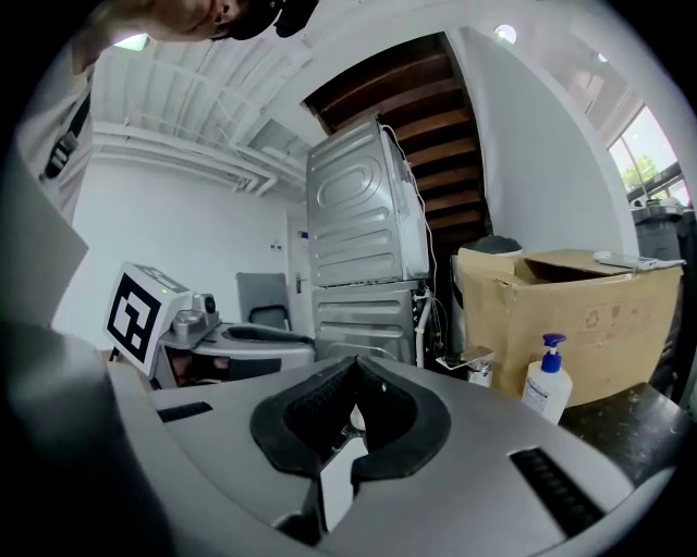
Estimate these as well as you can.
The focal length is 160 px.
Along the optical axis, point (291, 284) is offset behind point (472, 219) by 71 centimetres.
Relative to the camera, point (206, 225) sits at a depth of 141 centimetres.
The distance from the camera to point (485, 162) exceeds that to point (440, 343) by 37 centimetres.
